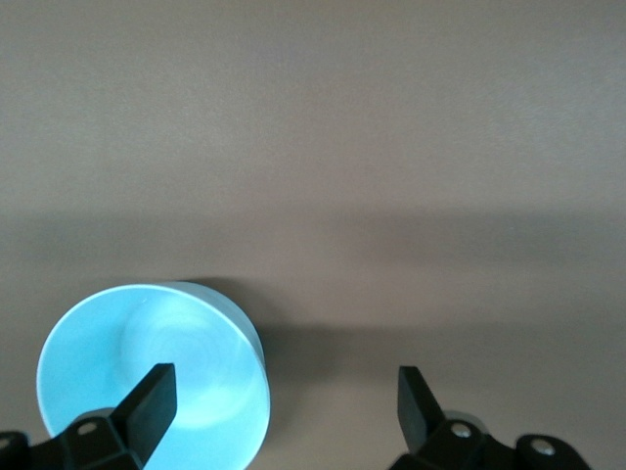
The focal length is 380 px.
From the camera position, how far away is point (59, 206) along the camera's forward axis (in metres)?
0.22

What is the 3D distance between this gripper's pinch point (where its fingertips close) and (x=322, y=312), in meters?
0.06

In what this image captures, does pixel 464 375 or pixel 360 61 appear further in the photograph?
pixel 464 375

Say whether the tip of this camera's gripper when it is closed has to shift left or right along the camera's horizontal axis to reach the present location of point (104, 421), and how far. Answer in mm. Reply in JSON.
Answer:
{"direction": "left", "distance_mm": 51}

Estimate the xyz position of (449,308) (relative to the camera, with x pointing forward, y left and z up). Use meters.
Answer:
(0.218, -0.077, -0.042)

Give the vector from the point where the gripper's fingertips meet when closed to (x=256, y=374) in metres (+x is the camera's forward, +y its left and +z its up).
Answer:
(0.058, 0.024, -0.021)

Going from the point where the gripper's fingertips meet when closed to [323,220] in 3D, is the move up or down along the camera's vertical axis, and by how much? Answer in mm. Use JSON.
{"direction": "up", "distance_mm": 69}

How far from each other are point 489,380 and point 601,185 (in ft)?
0.41

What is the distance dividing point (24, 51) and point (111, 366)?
186 mm

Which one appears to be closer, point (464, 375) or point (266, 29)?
point (266, 29)

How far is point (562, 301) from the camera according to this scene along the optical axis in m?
0.21

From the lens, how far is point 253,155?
0.21 meters

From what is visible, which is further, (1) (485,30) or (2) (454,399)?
(2) (454,399)

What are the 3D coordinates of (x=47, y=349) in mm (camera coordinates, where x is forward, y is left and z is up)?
(188, 134, -56)

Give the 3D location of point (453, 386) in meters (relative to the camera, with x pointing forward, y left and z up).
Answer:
(0.226, -0.083, -0.090)

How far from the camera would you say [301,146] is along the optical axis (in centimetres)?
20.8

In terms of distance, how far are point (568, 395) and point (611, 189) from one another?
12.2cm

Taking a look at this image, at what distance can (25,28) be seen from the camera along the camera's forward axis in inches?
8.09

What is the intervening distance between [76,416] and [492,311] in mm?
241

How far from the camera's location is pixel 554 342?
0.22 m

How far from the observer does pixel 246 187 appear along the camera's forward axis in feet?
0.70

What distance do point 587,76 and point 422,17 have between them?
0.302 ft

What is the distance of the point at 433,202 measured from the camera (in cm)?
21.0

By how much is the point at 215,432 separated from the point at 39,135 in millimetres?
200

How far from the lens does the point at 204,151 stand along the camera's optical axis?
0.693 ft
